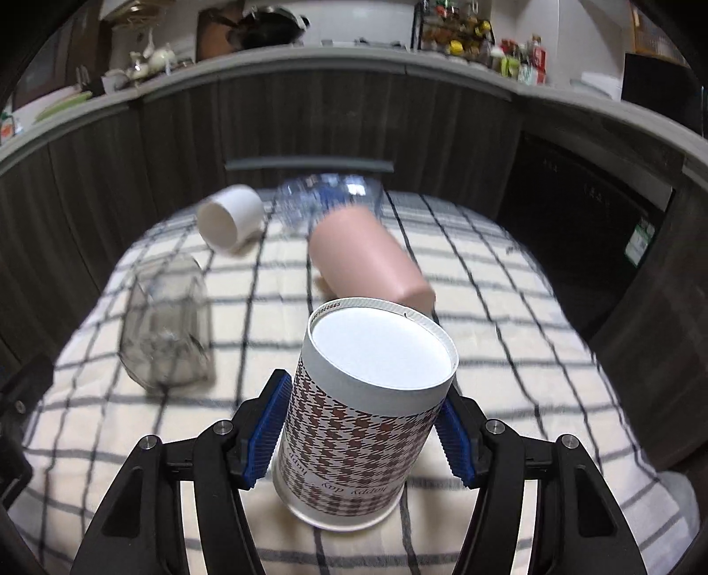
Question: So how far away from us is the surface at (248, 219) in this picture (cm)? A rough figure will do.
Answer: 28 cm.

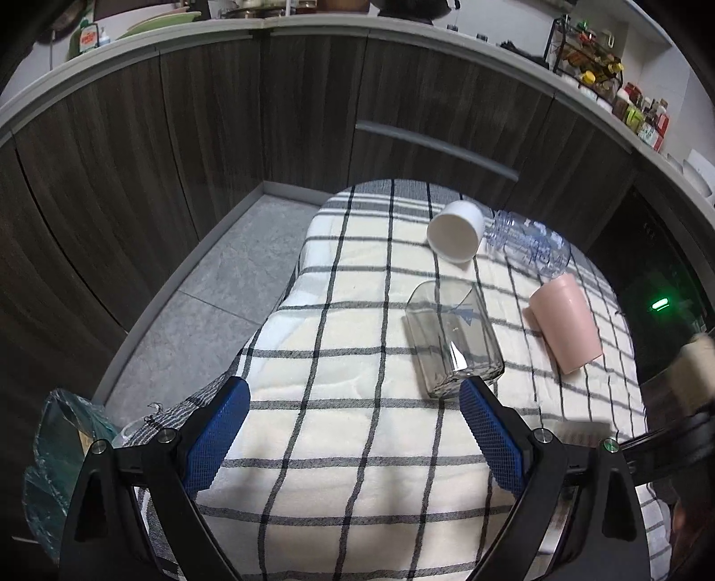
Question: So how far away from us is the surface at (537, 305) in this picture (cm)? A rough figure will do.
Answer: 28 cm.

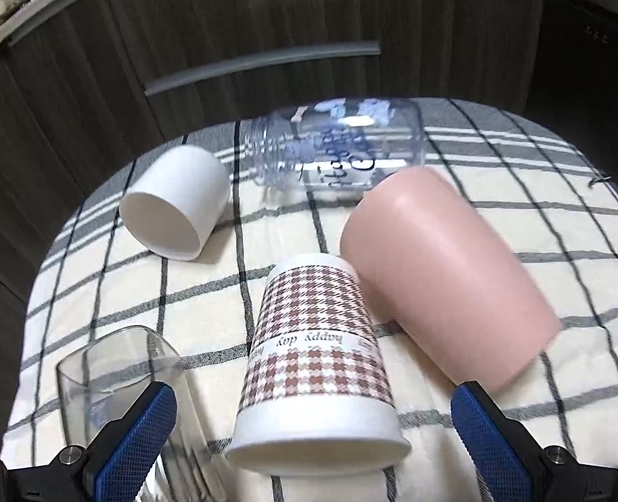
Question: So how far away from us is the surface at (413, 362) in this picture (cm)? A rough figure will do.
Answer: 17 cm.

